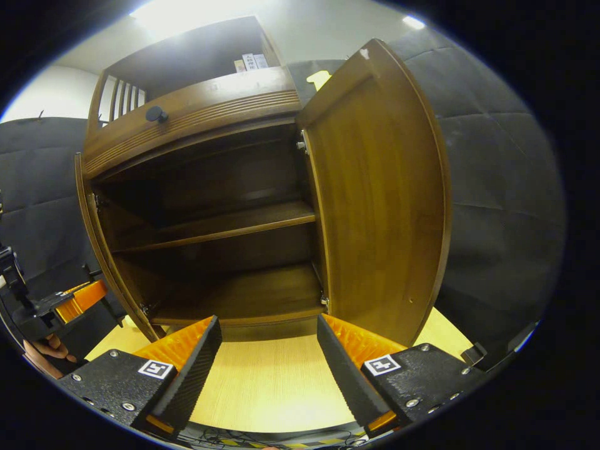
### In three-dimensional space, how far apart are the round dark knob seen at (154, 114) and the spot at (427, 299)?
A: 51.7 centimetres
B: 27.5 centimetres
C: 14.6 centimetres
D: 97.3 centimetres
A

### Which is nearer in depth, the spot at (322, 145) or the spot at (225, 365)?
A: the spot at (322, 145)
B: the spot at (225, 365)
A

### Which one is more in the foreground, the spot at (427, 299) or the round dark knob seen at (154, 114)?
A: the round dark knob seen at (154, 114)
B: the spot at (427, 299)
B

